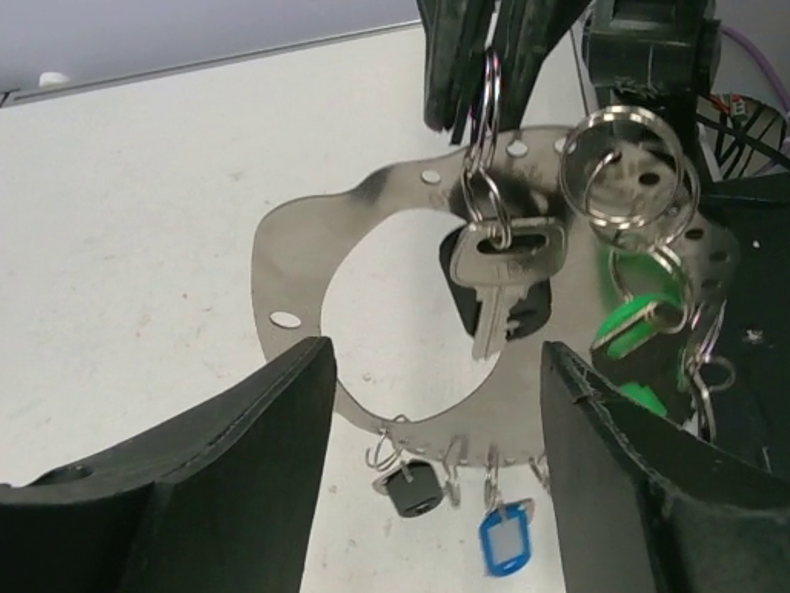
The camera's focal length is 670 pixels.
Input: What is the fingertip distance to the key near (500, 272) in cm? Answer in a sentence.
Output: The key near (500, 272) is located 2.8 cm from the end effector's fingertips.
